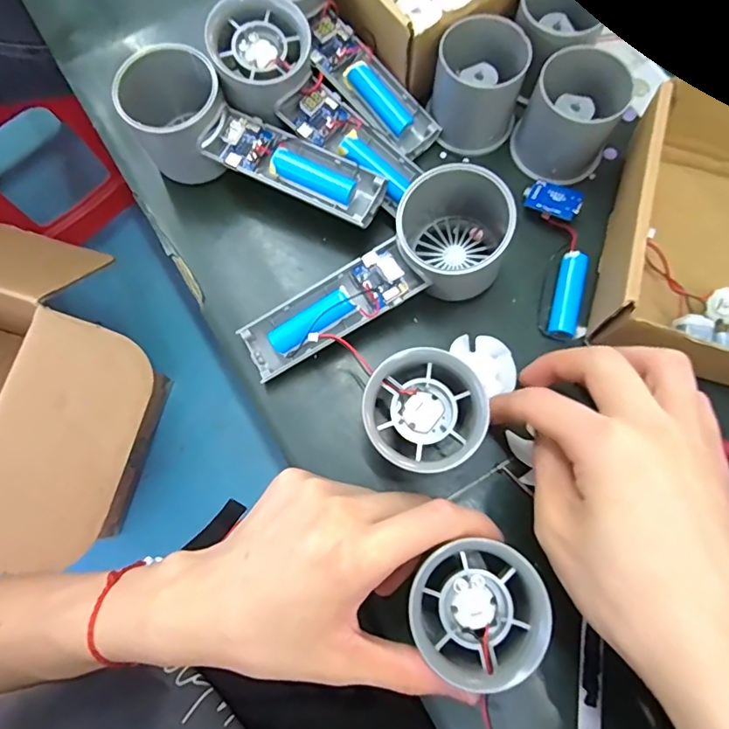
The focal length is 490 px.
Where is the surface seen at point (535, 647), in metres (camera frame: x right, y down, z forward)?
(0.069, 0.115, 0.198)

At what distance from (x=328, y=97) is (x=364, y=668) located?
0.991 ft

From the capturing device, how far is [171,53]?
27.8 centimetres

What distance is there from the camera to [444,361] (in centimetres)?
23.2

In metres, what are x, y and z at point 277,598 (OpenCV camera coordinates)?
(-0.037, 0.099, 0.206)

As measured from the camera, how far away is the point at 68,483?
62.0cm

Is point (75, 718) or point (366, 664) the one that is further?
point (75, 718)

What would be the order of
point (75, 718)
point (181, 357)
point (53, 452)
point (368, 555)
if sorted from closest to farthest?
point (368, 555)
point (75, 718)
point (53, 452)
point (181, 357)

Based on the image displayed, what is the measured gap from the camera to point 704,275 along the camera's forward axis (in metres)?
0.297

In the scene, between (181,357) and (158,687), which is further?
(181,357)

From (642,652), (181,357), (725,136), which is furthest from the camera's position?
(181,357)

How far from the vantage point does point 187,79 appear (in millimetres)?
279

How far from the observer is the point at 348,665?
0.206 m

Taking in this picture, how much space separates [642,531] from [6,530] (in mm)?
677

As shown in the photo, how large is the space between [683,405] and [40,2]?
49.0cm

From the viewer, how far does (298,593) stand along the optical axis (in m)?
0.204

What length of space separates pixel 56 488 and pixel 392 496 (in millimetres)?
562

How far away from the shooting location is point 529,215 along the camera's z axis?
30.1 centimetres

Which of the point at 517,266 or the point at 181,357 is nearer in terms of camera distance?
the point at 517,266

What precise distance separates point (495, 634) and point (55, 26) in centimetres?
47.3

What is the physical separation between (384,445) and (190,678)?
9.04 inches

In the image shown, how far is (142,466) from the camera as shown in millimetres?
1000

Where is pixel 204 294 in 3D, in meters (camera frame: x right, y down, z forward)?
(-0.098, -0.043, 0.298)
